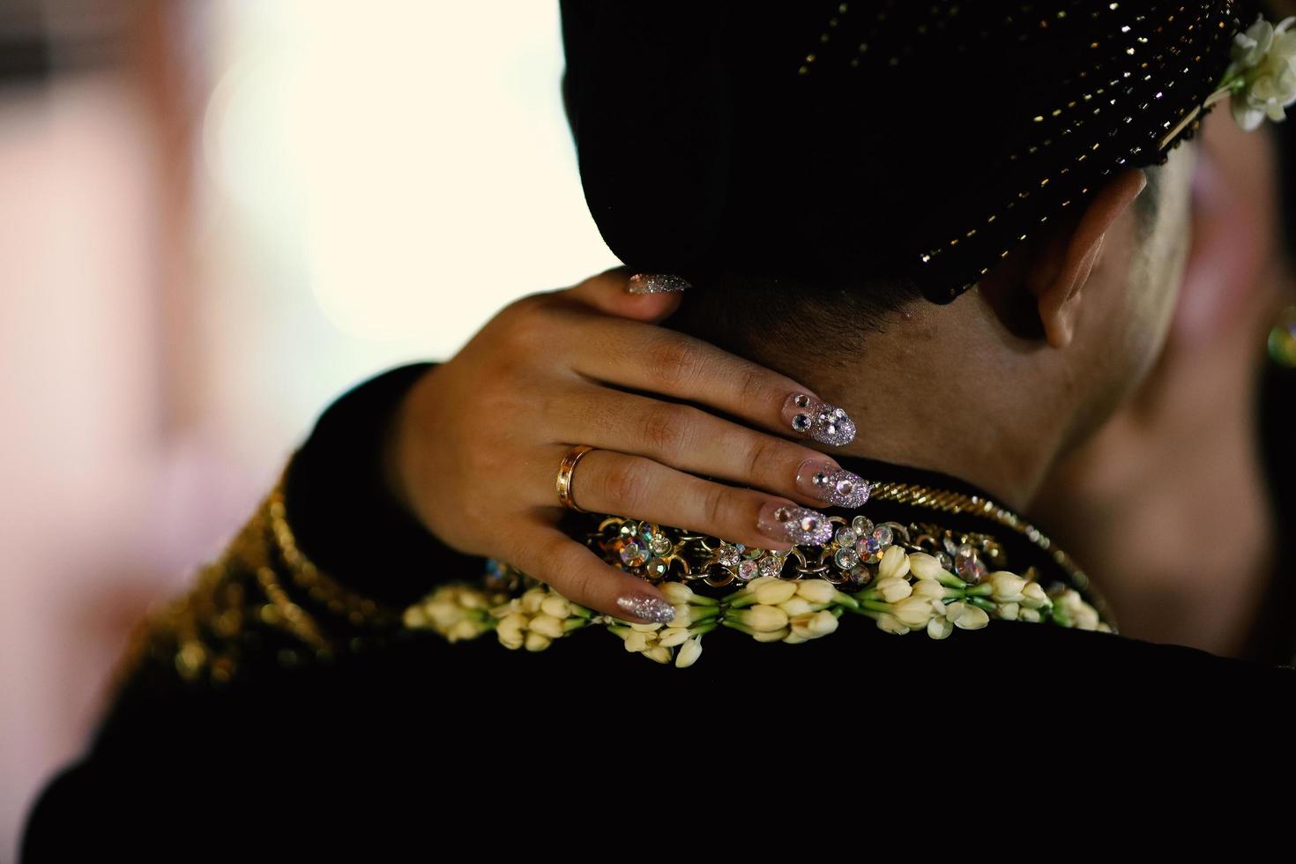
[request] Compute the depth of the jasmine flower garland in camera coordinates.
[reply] Roughly 41.7 centimeters from the viewpoint.
